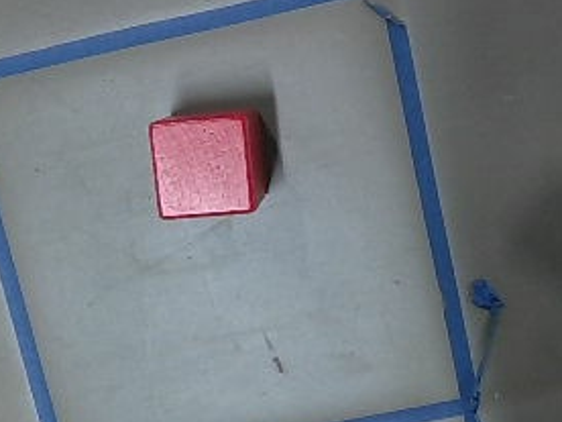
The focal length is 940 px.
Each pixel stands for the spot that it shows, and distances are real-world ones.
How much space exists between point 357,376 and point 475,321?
7.3cm

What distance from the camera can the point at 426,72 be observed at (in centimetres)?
49.5

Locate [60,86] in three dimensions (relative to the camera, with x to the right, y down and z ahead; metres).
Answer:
(-0.119, -0.067, 0.514)

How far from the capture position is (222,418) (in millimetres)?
541

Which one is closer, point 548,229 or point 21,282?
point 548,229

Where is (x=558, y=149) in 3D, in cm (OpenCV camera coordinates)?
(14.7, -3.2, 49.6)

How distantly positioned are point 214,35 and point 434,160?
134 millimetres

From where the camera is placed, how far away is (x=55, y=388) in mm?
547

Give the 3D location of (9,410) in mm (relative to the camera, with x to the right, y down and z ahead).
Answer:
(-157, 115, 551)

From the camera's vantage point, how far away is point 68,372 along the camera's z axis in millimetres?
544

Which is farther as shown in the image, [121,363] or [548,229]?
[121,363]

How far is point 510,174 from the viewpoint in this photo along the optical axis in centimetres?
50.1

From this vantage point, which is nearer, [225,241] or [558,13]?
[558,13]

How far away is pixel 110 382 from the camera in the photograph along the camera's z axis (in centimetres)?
54.3

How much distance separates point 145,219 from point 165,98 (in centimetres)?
6.7

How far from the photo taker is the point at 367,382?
530 millimetres

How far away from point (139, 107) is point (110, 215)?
0.062 m

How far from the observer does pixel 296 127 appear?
1.664ft

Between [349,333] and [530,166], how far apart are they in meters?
0.135

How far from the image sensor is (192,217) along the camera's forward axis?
471 mm

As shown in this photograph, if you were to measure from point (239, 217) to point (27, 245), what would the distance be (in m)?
0.120
